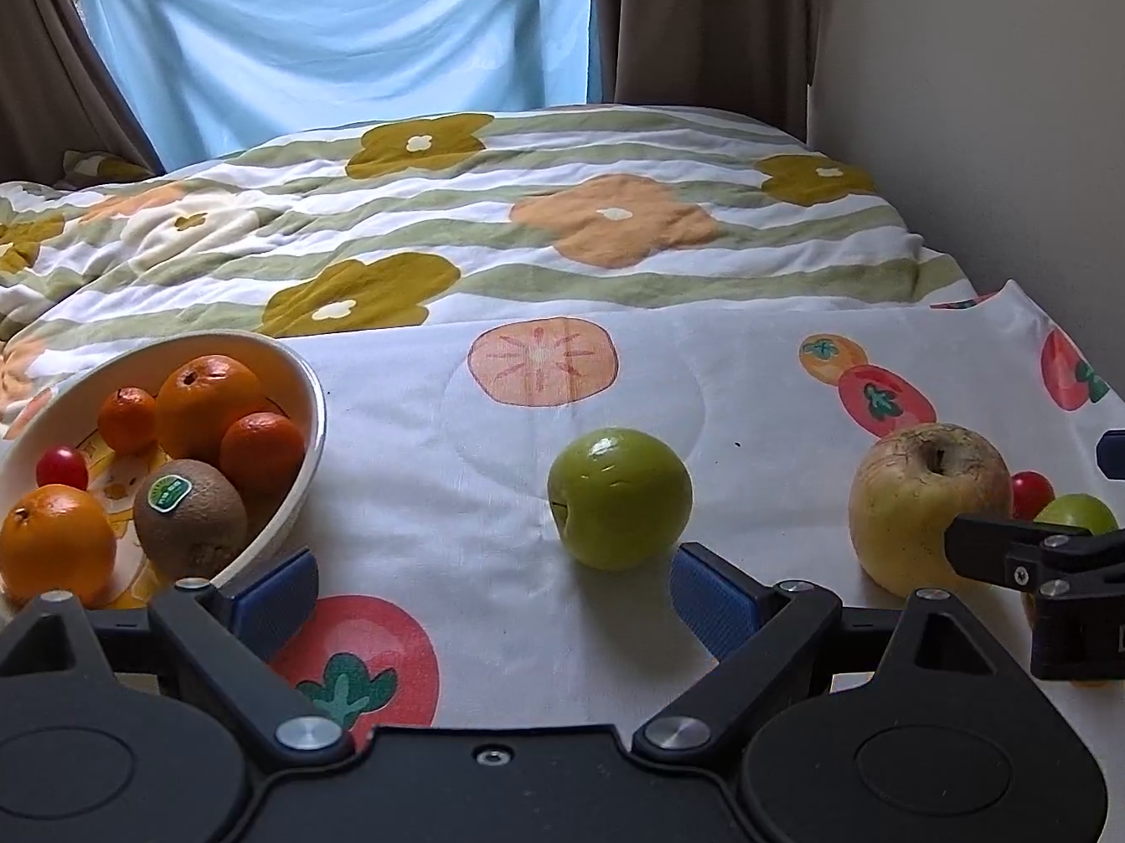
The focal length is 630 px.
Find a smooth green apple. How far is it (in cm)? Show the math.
Location: (620, 496)
Opposite edges: (554, 518), (688, 473)
Apparent size = √((688 − 554)² + (518 − 473)²) = 141 px
Actual size ≈ 5.3 cm
Distance = focal length × actual size ÷ apparent size = 630 × 5.3 ÷ 141 = 23.7 cm
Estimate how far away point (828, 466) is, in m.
0.266
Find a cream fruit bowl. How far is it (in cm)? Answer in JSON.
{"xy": [304, 476], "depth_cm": 24.3}
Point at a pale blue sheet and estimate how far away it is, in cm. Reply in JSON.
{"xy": [354, 25], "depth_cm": 128.4}
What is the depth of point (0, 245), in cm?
93.1
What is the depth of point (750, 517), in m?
0.251
